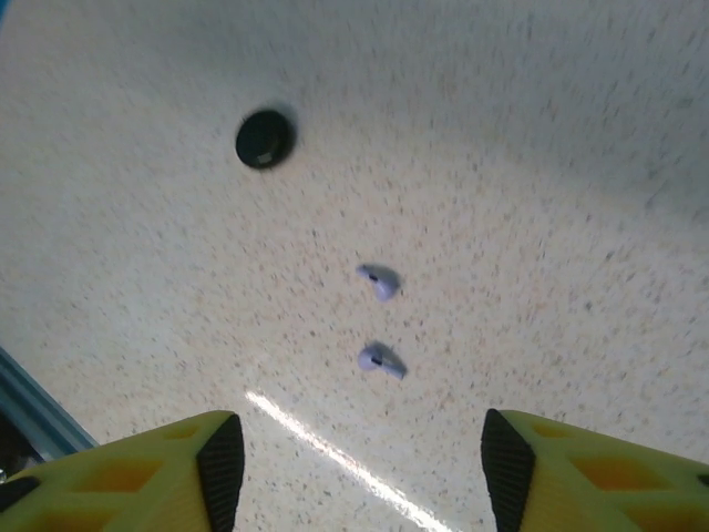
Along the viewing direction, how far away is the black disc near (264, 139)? 0.333 m
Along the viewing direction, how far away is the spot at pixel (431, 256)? 0.292 m
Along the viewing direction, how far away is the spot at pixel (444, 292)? 0.286 m
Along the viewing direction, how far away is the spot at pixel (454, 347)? 0.279 m
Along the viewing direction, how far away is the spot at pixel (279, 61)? 0.359 m
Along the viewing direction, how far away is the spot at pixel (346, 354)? 0.306 m
